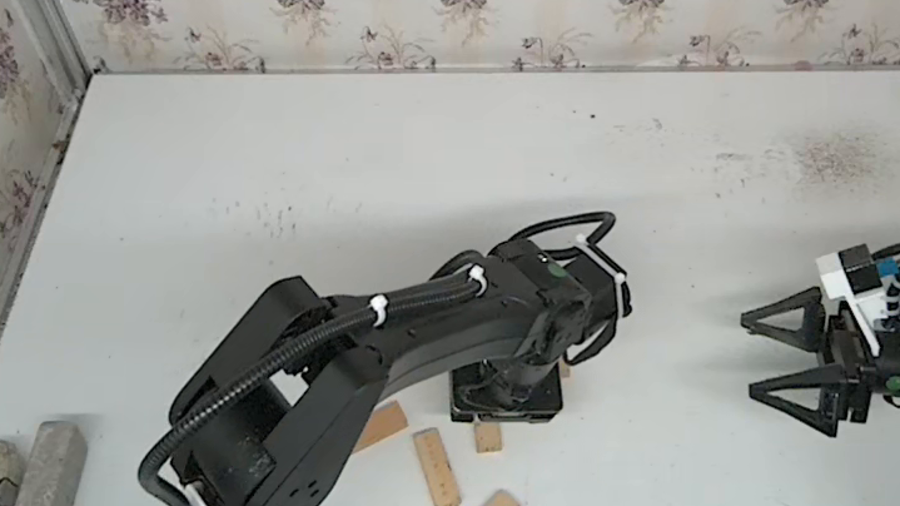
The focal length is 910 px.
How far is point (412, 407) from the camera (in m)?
0.927
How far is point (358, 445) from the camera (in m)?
0.525
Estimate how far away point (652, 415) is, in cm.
92.4
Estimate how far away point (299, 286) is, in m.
0.551
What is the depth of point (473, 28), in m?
1.227
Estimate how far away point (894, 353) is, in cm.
80.4
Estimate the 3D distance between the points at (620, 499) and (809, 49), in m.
0.692
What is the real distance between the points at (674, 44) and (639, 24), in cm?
5.9
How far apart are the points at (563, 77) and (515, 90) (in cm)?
7.0
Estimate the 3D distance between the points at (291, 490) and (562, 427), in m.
0.458
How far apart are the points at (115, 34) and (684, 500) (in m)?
0.909
